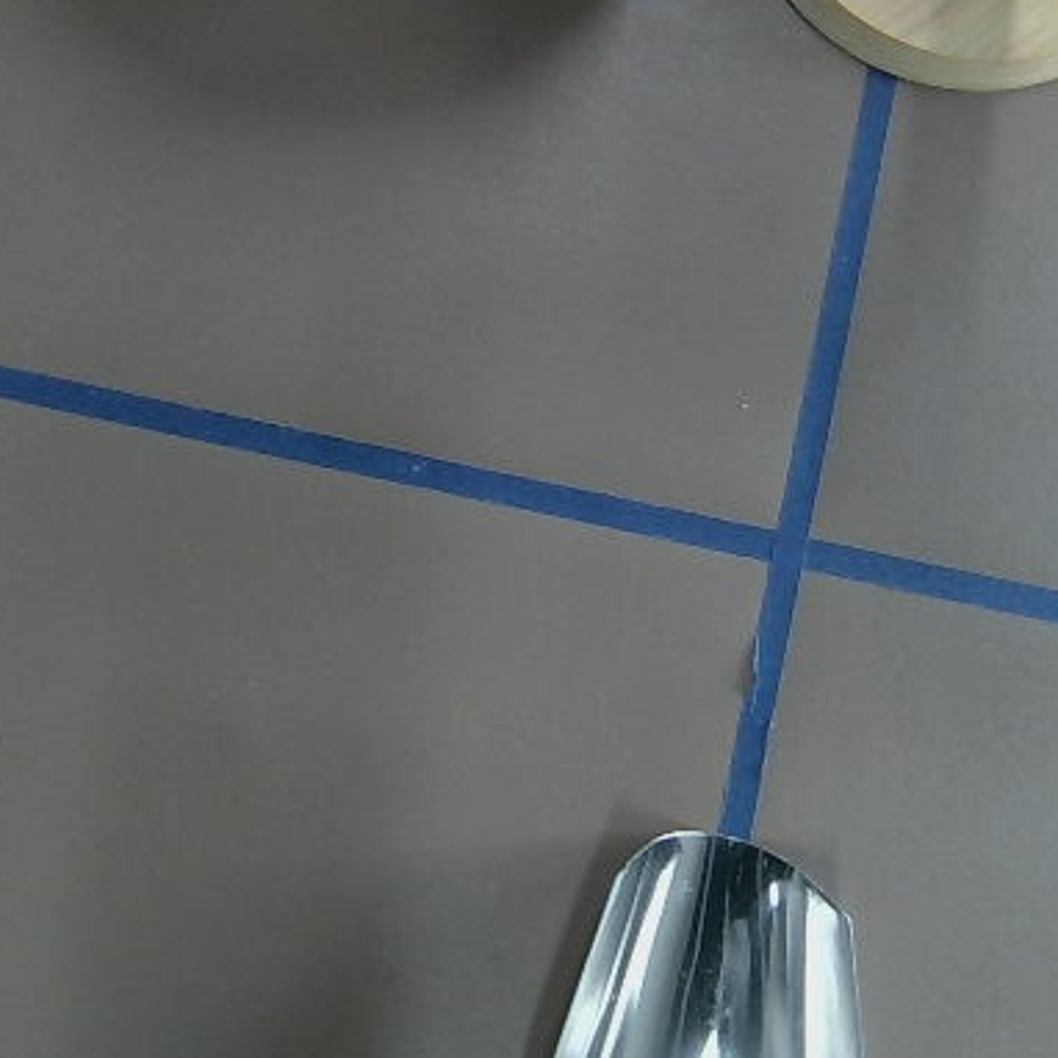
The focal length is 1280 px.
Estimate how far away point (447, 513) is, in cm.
39.8
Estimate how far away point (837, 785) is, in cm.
39.3
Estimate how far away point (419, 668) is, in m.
0.393
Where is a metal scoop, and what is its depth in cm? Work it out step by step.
Location: (710, 1045)
Opposite edges: (574, 998), (854, 998)
Size in the image = 854 − 574 = 280 px
Physical size ≈ 8.3 cm
Distance = focal length × physical size / size in the image = 1280 × 8.3 / 280 = 37.9 cm
